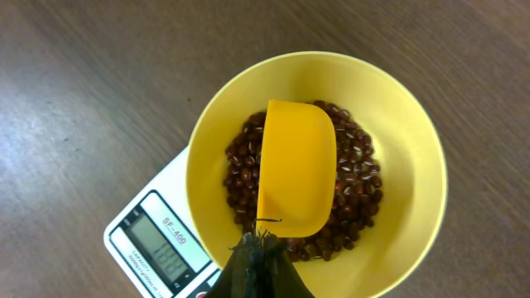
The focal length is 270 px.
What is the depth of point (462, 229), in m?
0.191
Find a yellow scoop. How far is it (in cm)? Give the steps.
Position in the image: (299, 147)
Edge pixels: (292, 237), (303, 103)
Size in pixels = √((303 - 292)² + (237 - 103)²) = 134 px
Actual size ≈ 5.9 cm
Distance from the camera = focal length · actual size / size in pixels = 270 · 5.9 / 134 = 11.9 cm
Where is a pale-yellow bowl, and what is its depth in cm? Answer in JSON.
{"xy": [302, 77], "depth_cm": 14.4}
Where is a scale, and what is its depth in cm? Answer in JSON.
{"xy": [153, 247], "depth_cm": 19.5}
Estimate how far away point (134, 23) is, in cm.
24.2
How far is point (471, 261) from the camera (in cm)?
18.7
